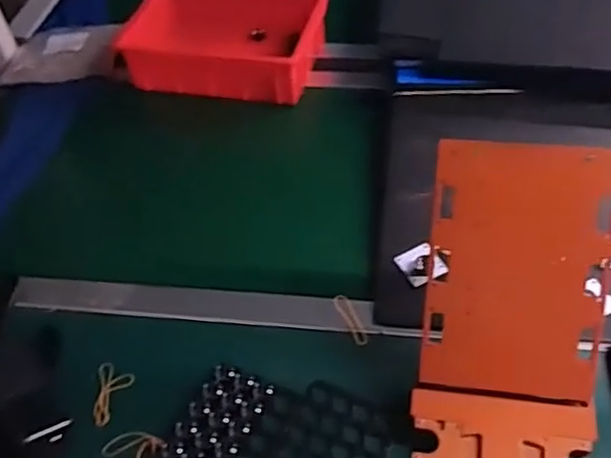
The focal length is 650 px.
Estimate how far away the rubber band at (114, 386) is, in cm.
71.1
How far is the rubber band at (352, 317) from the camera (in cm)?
75.6
